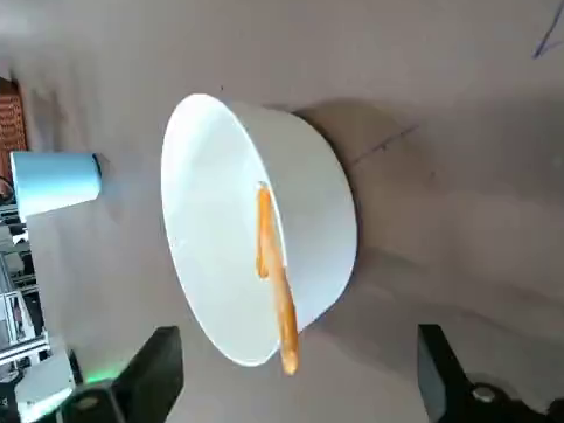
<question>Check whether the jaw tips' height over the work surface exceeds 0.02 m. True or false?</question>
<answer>True.</answer>
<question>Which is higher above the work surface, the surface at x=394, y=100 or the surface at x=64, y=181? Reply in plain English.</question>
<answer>Of the surface at x=394, y=100 and the surface at x=64, y=181, the surface at x=64, y=181 is higher.</answer>
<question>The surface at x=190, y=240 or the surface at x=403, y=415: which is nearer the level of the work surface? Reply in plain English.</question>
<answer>Of the surface at x=190, y=240 and the surface at x=403, y=415, the surface at x=403, y=415 is lower.</answer>
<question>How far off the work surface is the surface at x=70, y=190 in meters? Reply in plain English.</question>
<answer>Relative to the work surface, the height of the surface at x=70, y=190 is 0.036 m.</answer>
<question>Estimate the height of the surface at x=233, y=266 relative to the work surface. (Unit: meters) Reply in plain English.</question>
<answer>Relative to the work surface, the height of the surface at x=233, y=266 is 0.023 m.</answer>
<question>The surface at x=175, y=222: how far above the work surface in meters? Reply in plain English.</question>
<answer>Relative to the work surface, the height of the surface at x=175, y=222 is 0.043 m.</answer>
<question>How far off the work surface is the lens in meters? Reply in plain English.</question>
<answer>The camera is 0.127 m above the work surface.</answer>
